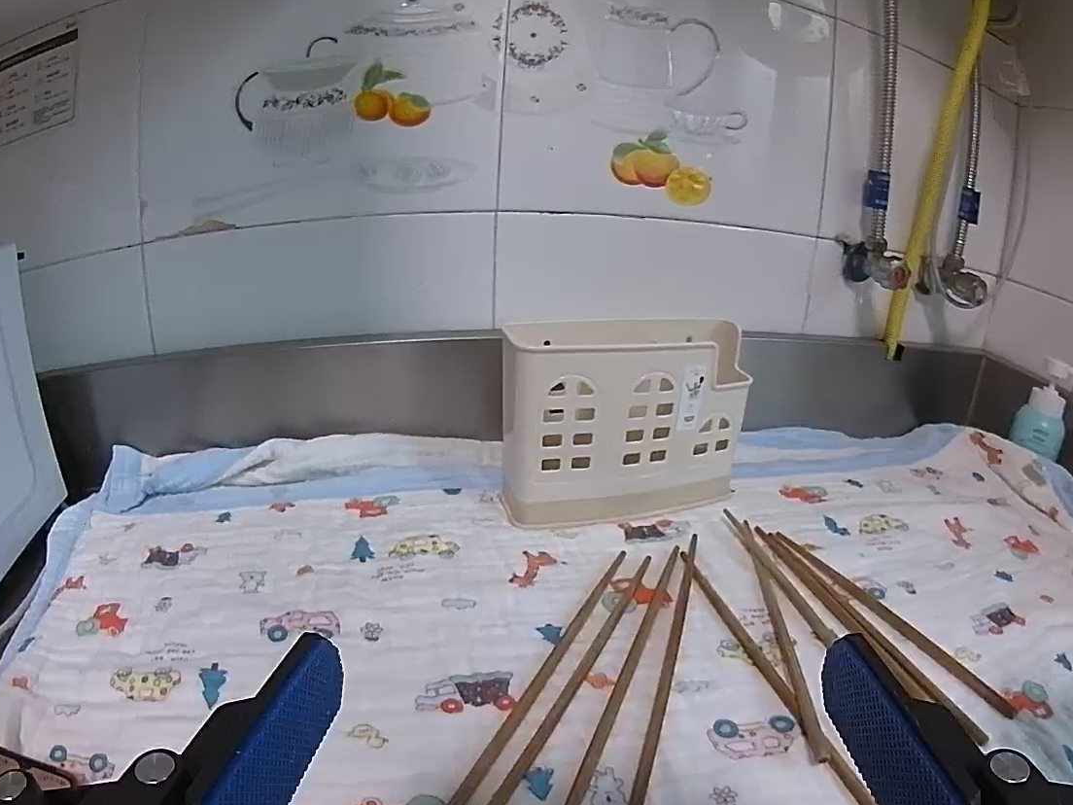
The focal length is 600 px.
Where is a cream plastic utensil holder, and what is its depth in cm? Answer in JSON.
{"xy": [621, 414], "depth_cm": 42.7}
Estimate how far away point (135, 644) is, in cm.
29.0
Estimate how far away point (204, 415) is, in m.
0.465
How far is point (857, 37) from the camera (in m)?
0.461
